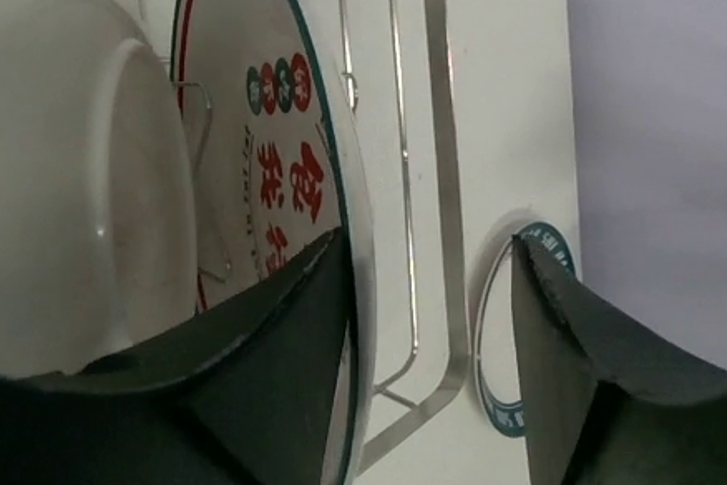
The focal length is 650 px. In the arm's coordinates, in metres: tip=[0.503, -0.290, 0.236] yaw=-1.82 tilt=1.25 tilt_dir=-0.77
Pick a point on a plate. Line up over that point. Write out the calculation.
Plate: pixel (282, 176)
Spot straight below the gripper: (17, 225)
Offset right in the image ≈ 0.003 m
Offset up in the image ≈ 0.016 m
Image right, in the arm's axes = (cos(yaw), sin(yaw)) = (cos(-1.82), sin(-1.82)) = (-0.247, -0.969)
Image up, in the arm's axes = (-sin(yaw), cos(yaw)) = (0.969, -0.247)
Move = offset right × image right + offset up × image up = 0.003 × (-0.247, -0.969) + 0.016 × (0.969, -0.247) = (0.015, -0.007) m
Target = tip + move = (0.503, -0.290) + (0.015, -0.007) = (0.518, -0.297) m
Length of the move = √(0.015² + (-0.007)²) = 0.017 m
Lined up to begin with (within 0.02 m)? 0.017 < 0.02, so yes
